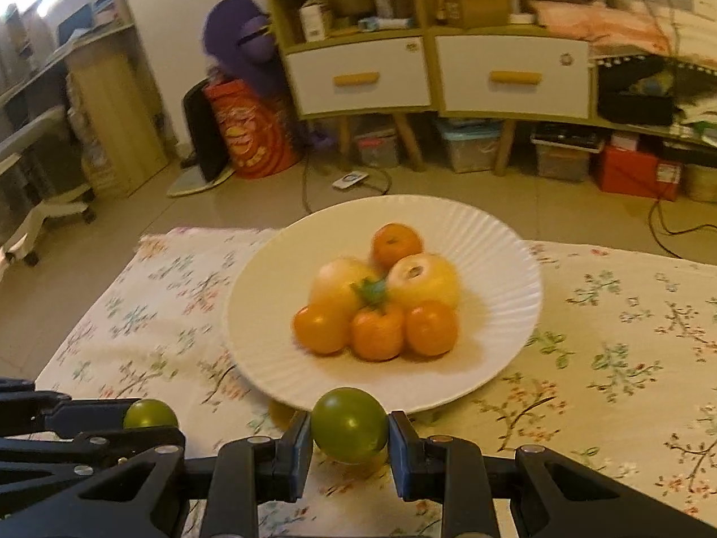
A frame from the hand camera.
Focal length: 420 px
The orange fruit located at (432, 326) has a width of 0.031 m.
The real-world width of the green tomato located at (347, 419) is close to 0.024 m.
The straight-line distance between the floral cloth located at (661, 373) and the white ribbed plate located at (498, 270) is 0.134 m.
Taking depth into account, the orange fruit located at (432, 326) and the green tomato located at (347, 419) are 0.114 m apart.
